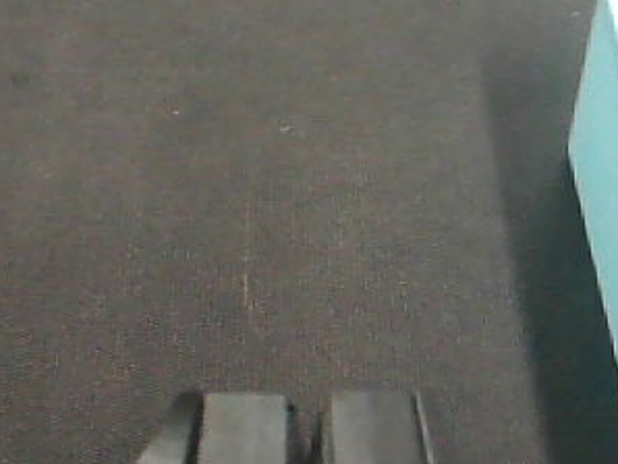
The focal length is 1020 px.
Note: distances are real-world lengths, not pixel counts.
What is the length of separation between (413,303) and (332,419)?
12.09 inches

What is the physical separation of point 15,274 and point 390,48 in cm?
20.6

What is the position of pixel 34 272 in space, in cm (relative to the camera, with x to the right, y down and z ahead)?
(-11.0, 1.6, 41.1)

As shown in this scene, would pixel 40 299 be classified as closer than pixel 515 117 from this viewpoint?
Yes

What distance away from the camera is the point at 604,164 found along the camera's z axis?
39.4cm

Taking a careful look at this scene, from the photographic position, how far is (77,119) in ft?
1.510

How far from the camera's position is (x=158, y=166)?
445 millimetres

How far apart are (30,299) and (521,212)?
8.06 inches

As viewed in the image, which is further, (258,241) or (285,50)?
(285,50)

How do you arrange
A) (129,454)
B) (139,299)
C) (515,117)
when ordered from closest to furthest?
(129,454) → (139,299) → (515,117)

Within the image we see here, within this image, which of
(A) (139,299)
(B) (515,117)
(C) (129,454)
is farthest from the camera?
(B) (515,117)

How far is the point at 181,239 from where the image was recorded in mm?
422

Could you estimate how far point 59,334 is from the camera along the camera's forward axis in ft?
1.294

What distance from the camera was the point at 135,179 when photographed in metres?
0.441

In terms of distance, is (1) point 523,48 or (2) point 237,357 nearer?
(2) point 237,357

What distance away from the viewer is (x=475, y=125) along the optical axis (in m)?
0.464

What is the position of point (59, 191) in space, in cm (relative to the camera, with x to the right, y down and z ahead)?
(-10.7, -1.7, 43.5)

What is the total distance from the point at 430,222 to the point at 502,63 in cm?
10.5

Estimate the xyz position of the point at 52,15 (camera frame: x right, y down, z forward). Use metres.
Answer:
(-0.128, -0.108, 0.502)

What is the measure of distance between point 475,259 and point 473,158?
55 mm

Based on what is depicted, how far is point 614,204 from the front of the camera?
1.259ft

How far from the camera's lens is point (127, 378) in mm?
384

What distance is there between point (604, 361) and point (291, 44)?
209 millimetres
